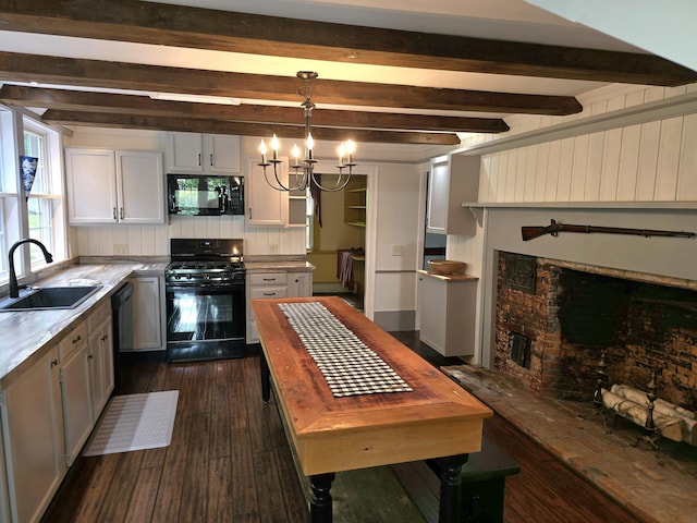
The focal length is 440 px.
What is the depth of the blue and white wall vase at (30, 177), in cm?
341.7
